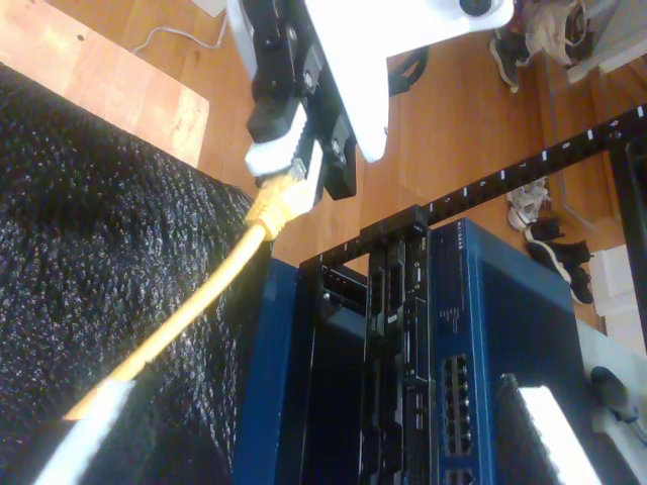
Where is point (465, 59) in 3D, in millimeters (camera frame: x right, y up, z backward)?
(681, 916, -3135)

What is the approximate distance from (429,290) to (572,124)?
2.837 meters

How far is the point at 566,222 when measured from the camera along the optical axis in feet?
9.528

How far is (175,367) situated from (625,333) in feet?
9.158

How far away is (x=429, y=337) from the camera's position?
588 mm

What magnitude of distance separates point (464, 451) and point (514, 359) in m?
0.119

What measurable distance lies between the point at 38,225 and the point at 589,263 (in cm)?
295.5

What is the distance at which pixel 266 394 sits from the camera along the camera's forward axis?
28.21 inches

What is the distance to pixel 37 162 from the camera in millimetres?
551

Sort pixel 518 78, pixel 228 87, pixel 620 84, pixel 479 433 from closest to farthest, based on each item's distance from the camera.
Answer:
pixel 479 433, pixel 228 87, pixel 620 84, pixel 518 78

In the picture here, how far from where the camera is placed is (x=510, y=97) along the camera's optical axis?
3.384 meters

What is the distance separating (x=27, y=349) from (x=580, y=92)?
321.4 centimetres

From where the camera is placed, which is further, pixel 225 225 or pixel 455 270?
pixel 225 225

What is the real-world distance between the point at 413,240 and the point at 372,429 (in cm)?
19.8

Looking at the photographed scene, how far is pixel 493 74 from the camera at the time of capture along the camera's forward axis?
3321 millimetres

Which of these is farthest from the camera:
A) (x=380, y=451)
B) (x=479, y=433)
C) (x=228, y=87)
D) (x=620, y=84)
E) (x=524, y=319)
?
(x=620, y=84)

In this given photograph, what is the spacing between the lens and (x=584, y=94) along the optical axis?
10.436 feet

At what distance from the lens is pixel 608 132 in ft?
1.764

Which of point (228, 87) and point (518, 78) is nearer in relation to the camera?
point (228, 87)

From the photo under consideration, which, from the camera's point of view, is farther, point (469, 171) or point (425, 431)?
point (469, 171)

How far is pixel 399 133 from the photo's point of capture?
251.9 centimetres

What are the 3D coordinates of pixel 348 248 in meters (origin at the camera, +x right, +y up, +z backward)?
(0.021, -0.010, -0.752)

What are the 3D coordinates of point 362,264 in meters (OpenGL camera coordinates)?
(0.043, -0.033, -0.829)
